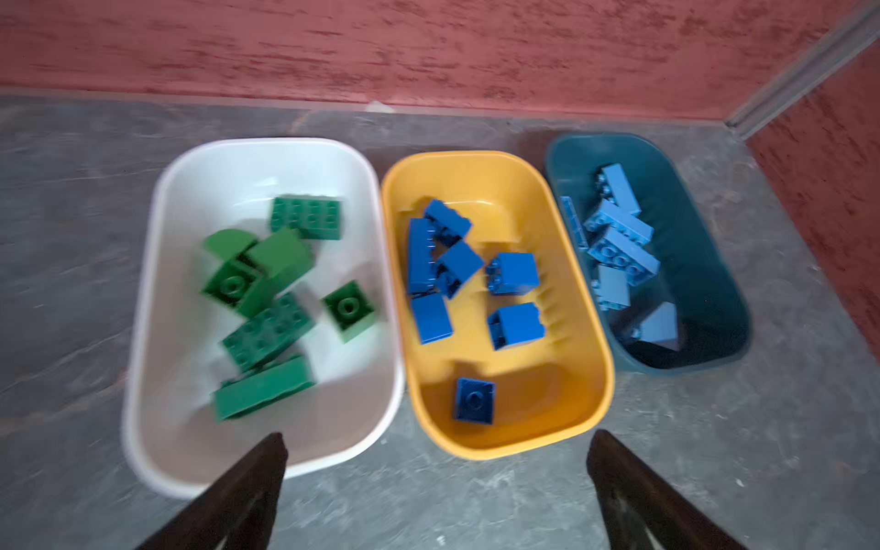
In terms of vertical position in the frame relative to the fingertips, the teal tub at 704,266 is further up.
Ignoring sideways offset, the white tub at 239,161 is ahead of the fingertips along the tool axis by 0.225 metres.
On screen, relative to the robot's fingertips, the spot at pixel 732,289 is higher.
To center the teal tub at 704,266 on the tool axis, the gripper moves 0.285 metres to the right and 0.052 metres down.
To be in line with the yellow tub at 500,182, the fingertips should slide 0.073 metres to the right.
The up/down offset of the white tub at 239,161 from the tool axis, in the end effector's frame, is 0.048 metres up.
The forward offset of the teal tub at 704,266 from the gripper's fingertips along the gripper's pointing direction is 0.228 metres.
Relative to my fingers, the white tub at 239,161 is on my left.
